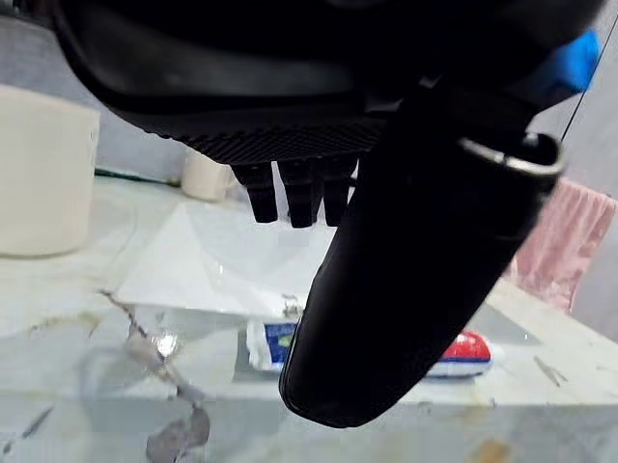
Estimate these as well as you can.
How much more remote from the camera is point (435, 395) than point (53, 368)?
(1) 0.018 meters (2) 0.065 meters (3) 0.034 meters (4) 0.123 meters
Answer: 2
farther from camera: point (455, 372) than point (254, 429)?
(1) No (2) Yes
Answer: 2
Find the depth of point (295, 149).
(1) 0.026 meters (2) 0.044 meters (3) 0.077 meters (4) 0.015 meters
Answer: 3
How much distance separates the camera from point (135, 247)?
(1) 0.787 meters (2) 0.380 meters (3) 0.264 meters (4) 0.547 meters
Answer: 3
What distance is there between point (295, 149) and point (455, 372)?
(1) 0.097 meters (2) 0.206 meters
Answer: 2
